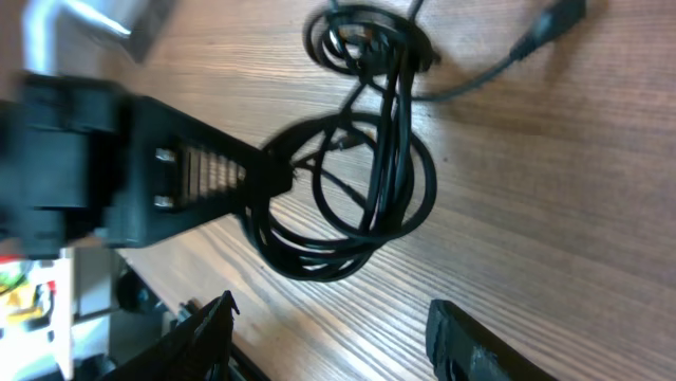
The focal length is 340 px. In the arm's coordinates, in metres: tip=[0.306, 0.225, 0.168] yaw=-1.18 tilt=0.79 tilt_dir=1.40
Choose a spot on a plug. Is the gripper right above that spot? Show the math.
Plug: pixel (560, 17)
Where the gripper would land: (507, 235)
Error right in the picture ≈ 0.029 m
Error up in the picture ≈ 0.133 m
Picture right, in the arm's axes = (cos(yaw), sin(yaw)) = (cos(-1.18), sin(-1.18)) = (0.381, -0.925)
Picture up, in the arm's axes = (-sin(yaw), cos(yaw)) = (0.925, 0.381)
Move = error right * picture right + error up * picture up = 0.029 * (0.381, -0.925) + 0.133 * (0.925, 0.381) = (0.134, 0.024) m
Target = tip + move = (0.306, 0.225) + (0.134, 0.024) = (0.440, 0.249) m
Length of the move = sqrt(0.134^2 + 0.024^2) = 0.136 m
Lined up (within 0.02 m)? 0.136 >= 0.02, so no
